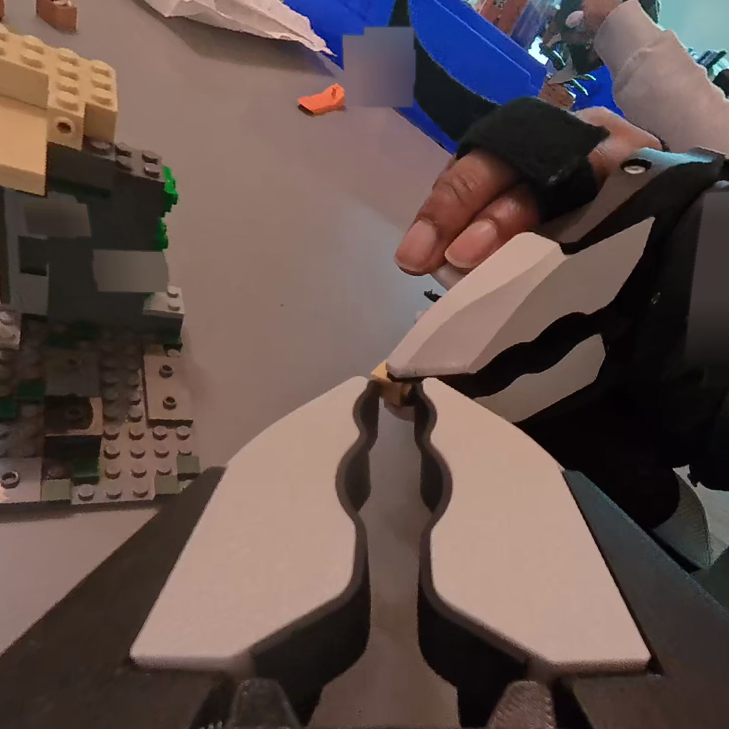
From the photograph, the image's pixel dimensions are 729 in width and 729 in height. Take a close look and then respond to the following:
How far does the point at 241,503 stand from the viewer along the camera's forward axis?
0.085 m

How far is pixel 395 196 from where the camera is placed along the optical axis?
0.448m

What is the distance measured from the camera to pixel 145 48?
415mm

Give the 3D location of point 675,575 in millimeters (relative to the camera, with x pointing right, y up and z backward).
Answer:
(46, -31, -68)

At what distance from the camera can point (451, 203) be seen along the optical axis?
16.0 centimetres

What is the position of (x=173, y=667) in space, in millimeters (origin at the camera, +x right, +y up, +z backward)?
(-23, -37, -60)

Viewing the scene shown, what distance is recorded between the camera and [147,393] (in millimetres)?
207

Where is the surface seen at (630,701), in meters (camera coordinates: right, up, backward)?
(0.031, -0.039, -0.053)

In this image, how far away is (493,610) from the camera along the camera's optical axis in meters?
0.065

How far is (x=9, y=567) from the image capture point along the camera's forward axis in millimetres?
153

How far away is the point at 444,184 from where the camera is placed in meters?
0.163

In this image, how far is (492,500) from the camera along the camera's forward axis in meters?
0.084
